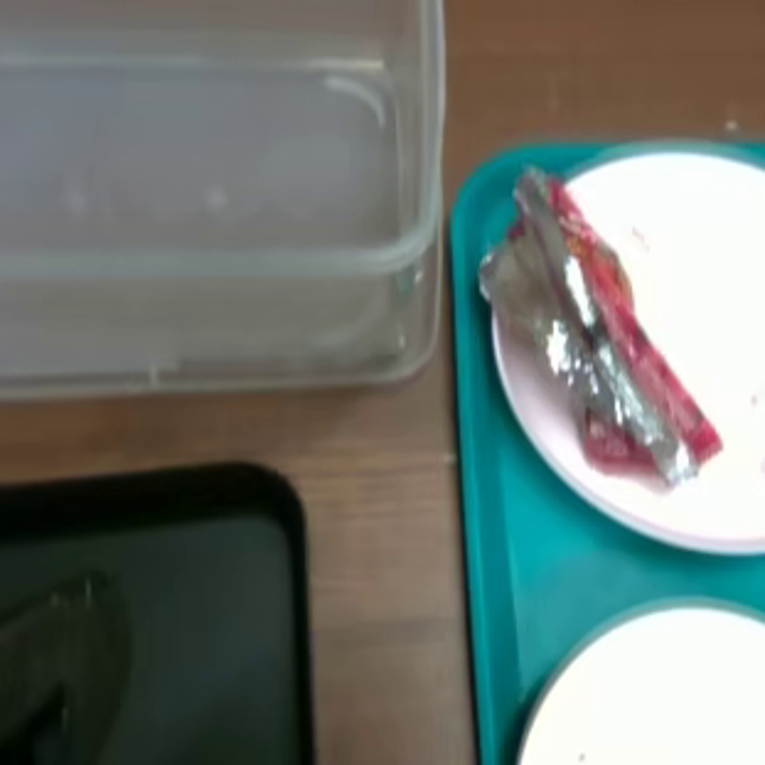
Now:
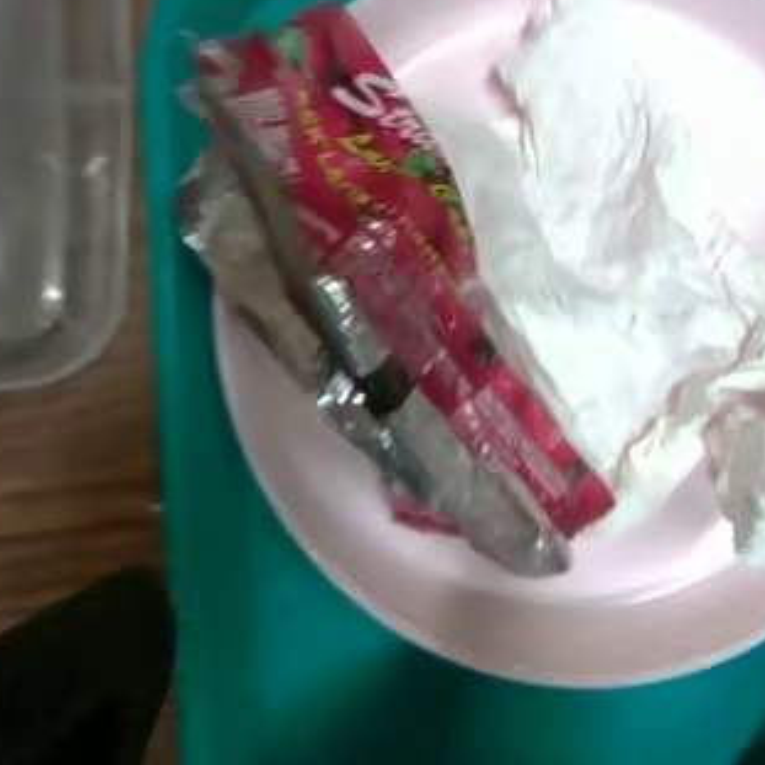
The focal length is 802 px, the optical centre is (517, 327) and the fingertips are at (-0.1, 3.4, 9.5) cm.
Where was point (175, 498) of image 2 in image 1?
[467, 444]
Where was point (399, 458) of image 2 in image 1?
[602, 387]
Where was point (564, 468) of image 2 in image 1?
[691, 413]
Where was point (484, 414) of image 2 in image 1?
[646, 370]
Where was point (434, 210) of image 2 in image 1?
[611, 270]
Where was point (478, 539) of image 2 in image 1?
[646, 444]
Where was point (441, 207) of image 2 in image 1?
[614, 270]
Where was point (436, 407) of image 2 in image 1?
[623, 358]
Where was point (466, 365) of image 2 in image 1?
[634, 342]
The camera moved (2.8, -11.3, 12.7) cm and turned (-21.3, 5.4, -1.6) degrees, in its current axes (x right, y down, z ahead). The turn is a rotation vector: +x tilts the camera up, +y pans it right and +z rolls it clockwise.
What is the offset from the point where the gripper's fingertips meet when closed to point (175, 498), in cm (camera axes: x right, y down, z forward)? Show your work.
Same point in image 1: (467, 444)
Lens distortion: small
Without the rotation = (467, 444) rotated by (21.3, -5.4, 1.6) degrees = (389, 139)
Disparity in y = 139 - 498 = -359 px
Pixels from centre = 139 - 327 = -188 px
Depth = (focal length * move down - pixels from centre * move ahead) / disparity = (802 * (-11.3) - (-188) * 12.7) / (-359) = (-9062.6 - (-2387.6)) / (-359) = -6675 / (-359) = 18.6 cm
Right of the camera = (x - centre x) * depth / focal length = (175 - 517) * 18.6 / 802 = -7.9 cm
Down from the camera = (y - centre y) * depth / focal length = (498 - 327) * 18.6 / 802 = 4.0 cm
Offset = (right, down, depth) - fingertips = (-7.9, 4.0, 18.6) - (-0.1, 3.4, 9.5) = (-7.8, 0.6, 9.1) cm
Between the fingers? no
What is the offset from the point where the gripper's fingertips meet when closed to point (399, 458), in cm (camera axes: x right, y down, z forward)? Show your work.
Same point in image 1: (602, 387)
Lens distortion: small
Without the rotation = (602, 387) rotated by (21.3, -5.4, 1.6) degrees = (530, 83)
Disparity in y = 83 - 458 = -375 px
Pixels from centre = 83 - 327 = -244 px
Depth = (focal length * move down - pixels from centre * move ahead) / disparity = (802 * (-11.3) - (-244) * 12.7) / (-375) = (-9062.6 - (-3098.8)) / (-375) = -5963.8 / (-375) = 15.9 cm
Right of the camera = (x - centre x) * depth / focal length = (399 - 517) * 15.9 / 802 = -2.3 cm
Down from the camera = (y - centre y) * depth / focal length = (458 - 327) * 15.9 / 802 = 2.6 cm
Offset = (right, down, depth) - fingertips = (-2.3, 2.6, 15.9) - (-0.1, 3.4, 9.5) = (-2.2, -0.8, 6.4) cm
Between the fingers? no
